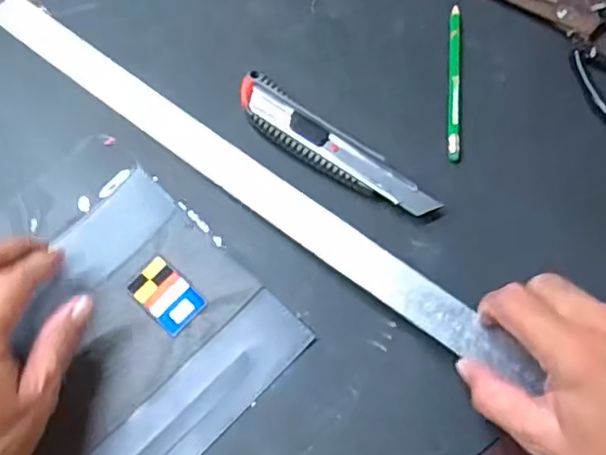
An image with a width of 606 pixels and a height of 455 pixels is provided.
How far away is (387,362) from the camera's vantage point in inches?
15.52

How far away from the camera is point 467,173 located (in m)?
0.46

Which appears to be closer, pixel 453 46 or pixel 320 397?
pixel 320 397

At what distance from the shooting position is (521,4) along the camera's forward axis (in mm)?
517

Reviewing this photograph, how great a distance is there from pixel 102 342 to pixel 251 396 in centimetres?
10.0

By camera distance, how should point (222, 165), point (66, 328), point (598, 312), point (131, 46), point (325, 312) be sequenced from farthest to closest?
point (131, 46)
point (222, 165)
point (325, 312)
point (66, 328)
point (598, 312)

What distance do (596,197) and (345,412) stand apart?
0.761ft

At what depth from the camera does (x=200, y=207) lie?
43.4cm

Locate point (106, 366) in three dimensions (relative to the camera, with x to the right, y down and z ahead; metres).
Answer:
(-0.123, 0.087, 0.390)

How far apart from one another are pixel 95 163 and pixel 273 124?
13.1cm

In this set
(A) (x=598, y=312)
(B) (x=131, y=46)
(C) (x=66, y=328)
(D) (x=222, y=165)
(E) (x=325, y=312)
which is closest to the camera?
(A) (x=598, y=312)

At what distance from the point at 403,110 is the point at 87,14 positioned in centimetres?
26.6

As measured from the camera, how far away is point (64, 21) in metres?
0.51

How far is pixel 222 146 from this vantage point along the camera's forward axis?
0.46m

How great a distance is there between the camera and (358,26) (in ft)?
1.66

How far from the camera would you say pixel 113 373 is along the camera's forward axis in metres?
0.39

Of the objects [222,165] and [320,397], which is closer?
[320,397]

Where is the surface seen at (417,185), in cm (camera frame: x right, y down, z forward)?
(7.9, -2.9, 44.3)

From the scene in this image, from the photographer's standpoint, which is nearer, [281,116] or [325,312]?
[325,312]

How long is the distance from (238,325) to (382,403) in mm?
103

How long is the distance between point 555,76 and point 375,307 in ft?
0.76

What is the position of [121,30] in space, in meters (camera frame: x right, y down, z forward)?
(-0.145, -0.156, 0.507)

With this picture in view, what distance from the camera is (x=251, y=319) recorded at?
16.01 inches
